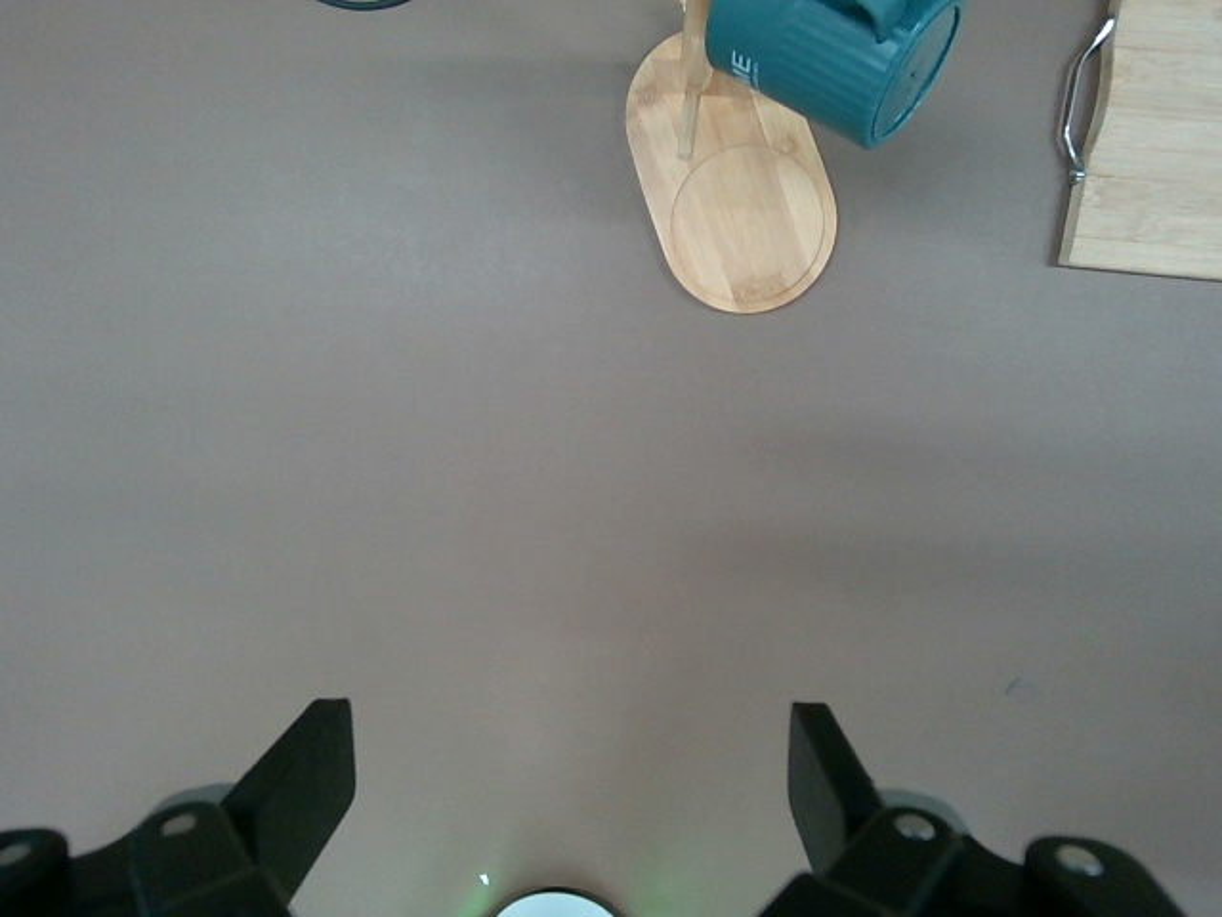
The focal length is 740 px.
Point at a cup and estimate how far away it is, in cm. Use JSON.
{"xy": [835, 60], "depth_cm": 33.3}
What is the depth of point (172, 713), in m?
0.688
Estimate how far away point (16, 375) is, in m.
0.634
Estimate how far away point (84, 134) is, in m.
0.596
